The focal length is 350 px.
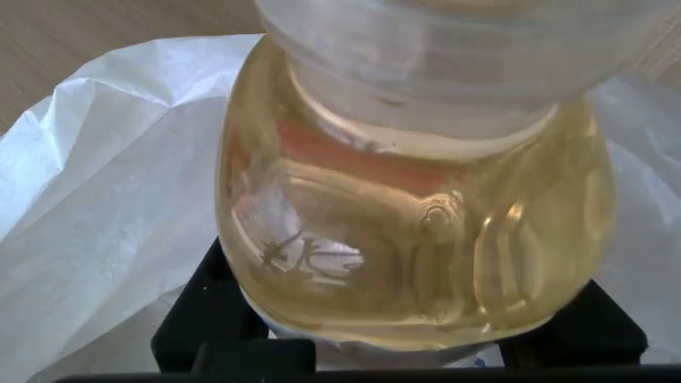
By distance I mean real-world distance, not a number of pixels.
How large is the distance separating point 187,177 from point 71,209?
0.04m

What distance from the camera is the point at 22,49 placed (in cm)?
25.7

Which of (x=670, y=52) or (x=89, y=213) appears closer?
(x=89, y=213)

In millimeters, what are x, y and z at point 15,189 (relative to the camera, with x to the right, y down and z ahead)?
(-117, 0, 124)

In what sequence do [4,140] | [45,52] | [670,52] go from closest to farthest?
[4,140]
[670,52]
[45,52]

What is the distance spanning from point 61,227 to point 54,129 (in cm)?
3.8

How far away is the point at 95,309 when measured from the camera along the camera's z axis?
14.1 cm

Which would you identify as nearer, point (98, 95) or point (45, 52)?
point (98, 95)

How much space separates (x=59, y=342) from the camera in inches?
5.29

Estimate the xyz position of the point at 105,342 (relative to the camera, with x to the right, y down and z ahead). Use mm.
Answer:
(-93, 60, 136)

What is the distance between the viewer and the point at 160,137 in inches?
5.41

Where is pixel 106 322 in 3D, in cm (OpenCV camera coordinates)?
(-9.5, 5.4, 13.9)

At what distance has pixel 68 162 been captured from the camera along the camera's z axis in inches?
5.04

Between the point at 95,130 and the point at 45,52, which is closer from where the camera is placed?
the point at 95,130

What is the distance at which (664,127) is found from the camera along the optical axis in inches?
7.93

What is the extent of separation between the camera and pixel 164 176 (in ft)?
0.47

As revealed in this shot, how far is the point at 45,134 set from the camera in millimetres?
123

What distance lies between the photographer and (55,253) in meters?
0.13

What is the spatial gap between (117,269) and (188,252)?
1.13 inches

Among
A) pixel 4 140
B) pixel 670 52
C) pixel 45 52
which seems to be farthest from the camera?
pixel 45 52

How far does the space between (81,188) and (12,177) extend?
0.02 meters

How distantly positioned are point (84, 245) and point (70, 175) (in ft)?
0.10

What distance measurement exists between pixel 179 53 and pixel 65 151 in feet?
0.18
